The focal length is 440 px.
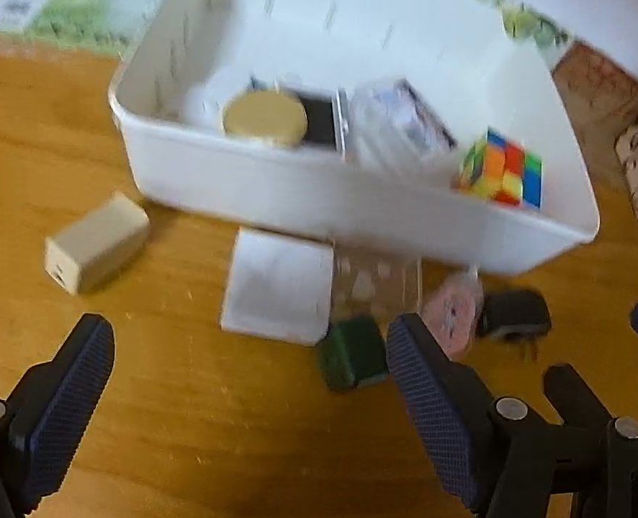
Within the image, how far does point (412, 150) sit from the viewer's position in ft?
1.021

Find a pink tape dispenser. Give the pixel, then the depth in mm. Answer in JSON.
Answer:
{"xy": [454, 310], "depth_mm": 287}

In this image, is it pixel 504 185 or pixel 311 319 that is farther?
pixel 504 185

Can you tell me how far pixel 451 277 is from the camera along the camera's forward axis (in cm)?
31.2

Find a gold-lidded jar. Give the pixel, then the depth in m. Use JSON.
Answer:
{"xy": [265, 118], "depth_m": 0.273}

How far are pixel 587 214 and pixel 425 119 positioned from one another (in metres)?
0.146

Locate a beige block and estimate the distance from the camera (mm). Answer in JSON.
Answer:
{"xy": [98, 242], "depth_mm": 207}

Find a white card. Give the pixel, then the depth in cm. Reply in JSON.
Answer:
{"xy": [278, 285], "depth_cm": 24.2}

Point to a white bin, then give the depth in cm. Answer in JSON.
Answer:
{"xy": [317, 191], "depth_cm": 23.7}

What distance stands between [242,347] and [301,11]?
31.5cm

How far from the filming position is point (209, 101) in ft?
0.949

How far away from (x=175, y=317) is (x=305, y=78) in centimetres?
23.1

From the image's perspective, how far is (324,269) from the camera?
254mm

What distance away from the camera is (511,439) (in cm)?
7.4

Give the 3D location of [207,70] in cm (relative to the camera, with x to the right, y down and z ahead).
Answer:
(-8.8, -15.2, 32.7)

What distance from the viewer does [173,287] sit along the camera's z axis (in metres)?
0.253

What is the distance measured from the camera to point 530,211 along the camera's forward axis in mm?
297

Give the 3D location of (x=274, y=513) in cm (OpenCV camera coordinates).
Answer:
(-1.9, 14.4, 21.9)

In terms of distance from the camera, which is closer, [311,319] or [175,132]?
[175,132]

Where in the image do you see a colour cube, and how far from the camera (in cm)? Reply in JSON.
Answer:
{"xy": [505, 166], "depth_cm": 30.3}

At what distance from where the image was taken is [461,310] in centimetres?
29.0

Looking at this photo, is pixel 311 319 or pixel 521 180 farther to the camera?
pixel 521 180

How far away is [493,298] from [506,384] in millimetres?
66
